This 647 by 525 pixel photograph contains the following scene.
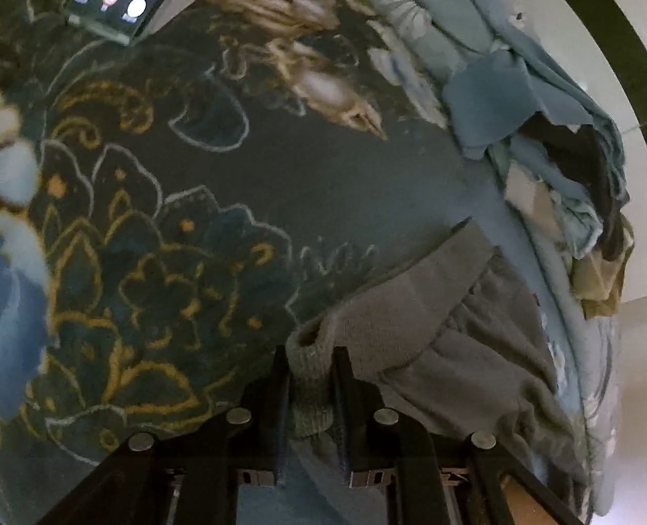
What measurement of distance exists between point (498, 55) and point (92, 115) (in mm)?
495

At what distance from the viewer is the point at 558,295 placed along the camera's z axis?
18.07 inches

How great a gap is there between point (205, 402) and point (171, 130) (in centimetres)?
14.0

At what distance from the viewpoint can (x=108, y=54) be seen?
13.2cm

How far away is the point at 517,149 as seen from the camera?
15.03 inches

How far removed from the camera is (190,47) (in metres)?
0.173

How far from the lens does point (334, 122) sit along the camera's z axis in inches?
9.42

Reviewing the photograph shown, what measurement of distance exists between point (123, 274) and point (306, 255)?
0.323ft

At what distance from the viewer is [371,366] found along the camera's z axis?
17.9cm

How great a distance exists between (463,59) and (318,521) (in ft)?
1.829

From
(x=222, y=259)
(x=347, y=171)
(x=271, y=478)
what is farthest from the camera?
(x=347, y=171)

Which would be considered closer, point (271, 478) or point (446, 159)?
point (271, 478)

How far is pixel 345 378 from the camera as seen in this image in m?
0.096

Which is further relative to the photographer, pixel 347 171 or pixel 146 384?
pixel 347 171

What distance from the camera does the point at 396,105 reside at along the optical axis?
1.029 ft

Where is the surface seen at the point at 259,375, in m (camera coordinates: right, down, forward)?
(-0.029, 0.053, 0.141)

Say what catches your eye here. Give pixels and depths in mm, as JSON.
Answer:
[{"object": "dark floral blanket", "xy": [135, 196], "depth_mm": 129}, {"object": "grey garment", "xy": [447, 346], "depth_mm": 210}]

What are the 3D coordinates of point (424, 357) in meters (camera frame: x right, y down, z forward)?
(0.067, 0.062, 0.198)
